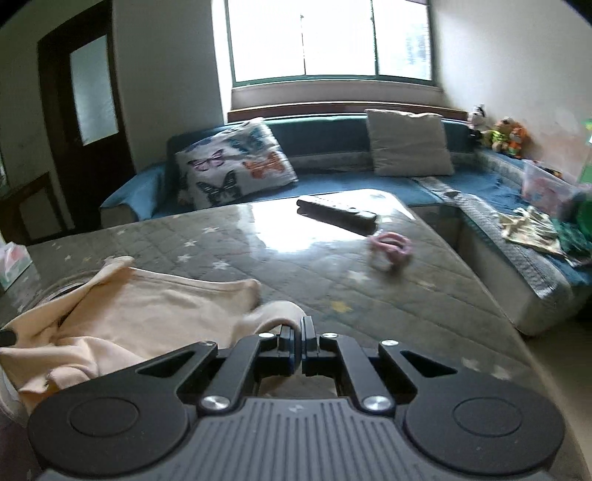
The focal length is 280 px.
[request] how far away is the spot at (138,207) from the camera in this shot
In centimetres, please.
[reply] Around 121.0 centimetres.
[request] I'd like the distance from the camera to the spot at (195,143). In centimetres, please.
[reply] Around 163.9 centimetres.
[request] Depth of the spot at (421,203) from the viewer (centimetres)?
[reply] Around 126.9 centimetres.
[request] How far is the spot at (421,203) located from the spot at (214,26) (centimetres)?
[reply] Around 178.6 centimetres.
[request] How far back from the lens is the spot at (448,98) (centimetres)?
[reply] Around 207.2 centimetres.
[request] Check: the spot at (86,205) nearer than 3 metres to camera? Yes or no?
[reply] Yes.
